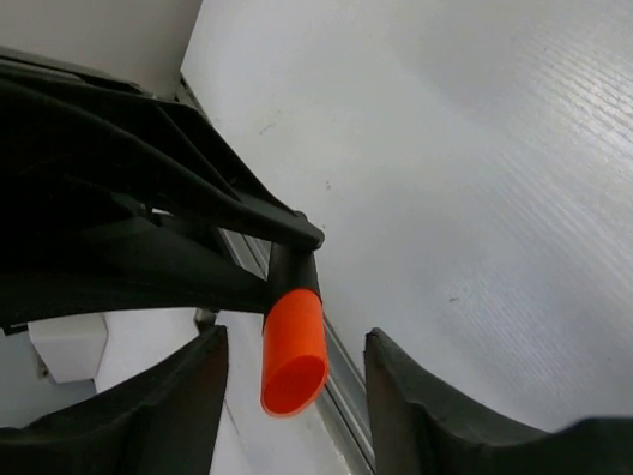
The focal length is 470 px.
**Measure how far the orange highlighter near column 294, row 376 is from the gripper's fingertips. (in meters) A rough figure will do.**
The fingertips are 0.02 meters from the orange highlighter near column 294, row 376.

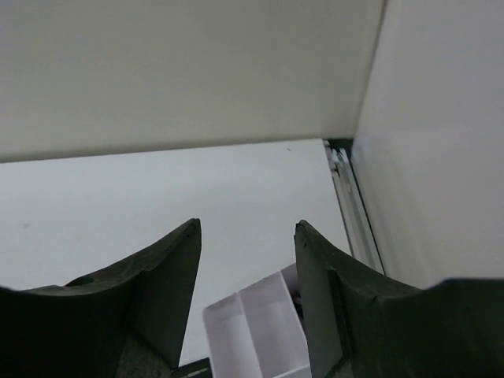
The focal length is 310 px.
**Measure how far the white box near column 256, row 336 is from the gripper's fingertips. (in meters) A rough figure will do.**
The fingertips are 0.22 meters from the white box near column 256, row 336.

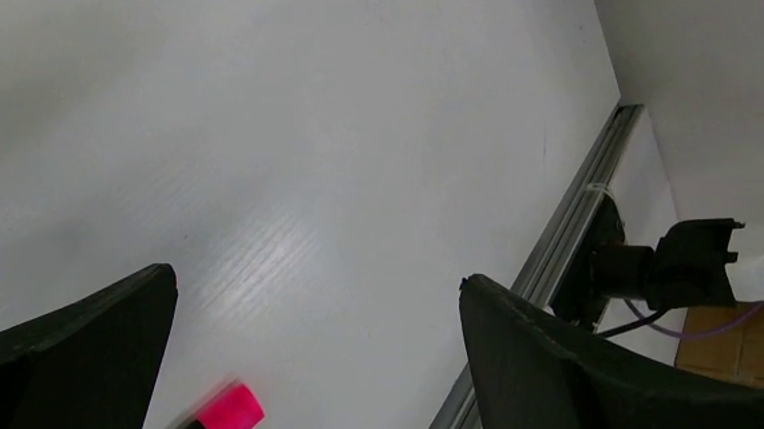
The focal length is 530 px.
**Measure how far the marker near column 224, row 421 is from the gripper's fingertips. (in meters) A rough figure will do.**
The fingertips are 0.18 meters from the marker near column 224, row 421.

